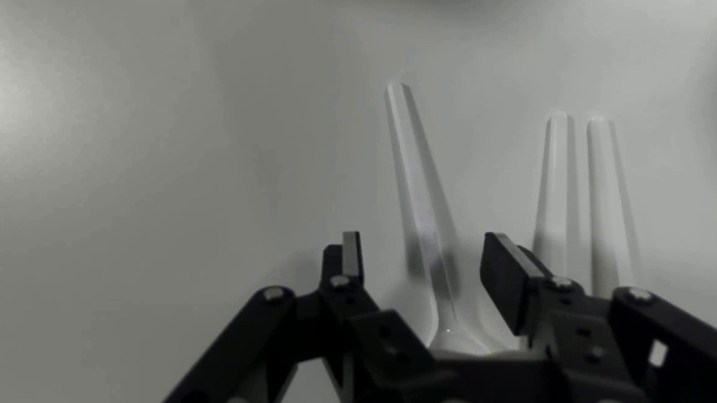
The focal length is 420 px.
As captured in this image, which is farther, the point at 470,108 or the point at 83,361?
the point at 83,361

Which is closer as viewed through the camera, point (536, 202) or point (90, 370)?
point (536, 202)

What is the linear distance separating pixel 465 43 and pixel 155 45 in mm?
135

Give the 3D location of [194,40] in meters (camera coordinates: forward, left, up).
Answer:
(0.183, 0.073, 0.071)

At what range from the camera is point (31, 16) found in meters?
0.186

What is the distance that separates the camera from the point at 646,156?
6.99 inches

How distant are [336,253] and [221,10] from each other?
0.120 meters

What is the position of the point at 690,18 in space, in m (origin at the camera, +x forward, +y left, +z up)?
(0.171, -0.129, 0.072)

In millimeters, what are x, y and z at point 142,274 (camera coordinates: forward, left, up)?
(197, 104, -35)

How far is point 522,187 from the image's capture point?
0.597 feet

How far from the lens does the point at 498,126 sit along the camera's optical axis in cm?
18.0

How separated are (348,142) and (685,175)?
0.453 feet

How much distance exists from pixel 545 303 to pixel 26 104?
23.1cm

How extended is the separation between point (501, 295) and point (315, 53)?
0.123 metres

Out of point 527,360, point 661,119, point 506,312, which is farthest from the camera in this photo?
point 661,119

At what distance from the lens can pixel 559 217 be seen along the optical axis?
0.593ft

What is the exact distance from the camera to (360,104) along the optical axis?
0.598 ft

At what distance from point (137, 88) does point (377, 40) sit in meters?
0.110

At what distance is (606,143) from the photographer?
17.7 centimetres

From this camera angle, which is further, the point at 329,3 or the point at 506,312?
the point at 329,3

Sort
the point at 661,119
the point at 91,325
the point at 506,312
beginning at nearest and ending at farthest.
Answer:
the point at 506,312 → the point at 661,119 → the point at 91,325

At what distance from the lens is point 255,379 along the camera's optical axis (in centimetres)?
9.0

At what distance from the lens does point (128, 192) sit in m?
0.193
